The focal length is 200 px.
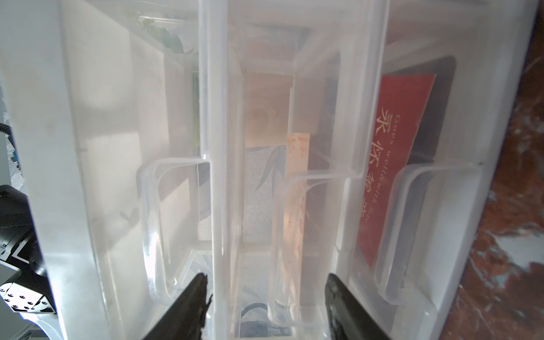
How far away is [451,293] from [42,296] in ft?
1.426

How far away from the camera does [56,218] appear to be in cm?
9.3

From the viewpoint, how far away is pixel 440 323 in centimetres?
12.7

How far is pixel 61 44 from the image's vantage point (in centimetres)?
8.0

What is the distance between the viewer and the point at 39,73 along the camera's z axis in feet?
0.265

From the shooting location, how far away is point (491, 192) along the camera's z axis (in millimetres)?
103

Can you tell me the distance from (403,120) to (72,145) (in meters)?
0.208

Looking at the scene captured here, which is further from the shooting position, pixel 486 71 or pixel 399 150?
pixel 399 150

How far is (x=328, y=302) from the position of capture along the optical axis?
0.295 feet

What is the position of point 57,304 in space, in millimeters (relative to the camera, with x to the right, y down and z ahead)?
(-117, 68, 102)

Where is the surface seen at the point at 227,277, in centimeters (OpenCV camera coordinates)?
(-2.3, 5.2, 10.2)

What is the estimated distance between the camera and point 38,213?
91 mm

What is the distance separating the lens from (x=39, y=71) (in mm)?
81

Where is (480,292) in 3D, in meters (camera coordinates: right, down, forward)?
(0.108, 0.059, 0.107)

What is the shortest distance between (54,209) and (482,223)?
21.7 centimetres

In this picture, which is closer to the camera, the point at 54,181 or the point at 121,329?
the point at 54,181

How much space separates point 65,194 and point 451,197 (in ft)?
0.686

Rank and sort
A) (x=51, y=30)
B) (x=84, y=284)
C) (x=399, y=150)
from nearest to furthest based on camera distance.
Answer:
1. (x=51, y=30)
2. (x=84, y=284)
3. (x=399, y=150)

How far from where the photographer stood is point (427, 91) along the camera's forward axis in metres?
0.134

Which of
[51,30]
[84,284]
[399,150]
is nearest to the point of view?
[51,30]

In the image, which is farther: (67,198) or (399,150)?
(399,150)

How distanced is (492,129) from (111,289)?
22.2 cm

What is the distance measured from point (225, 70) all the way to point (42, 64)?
3.10 inches
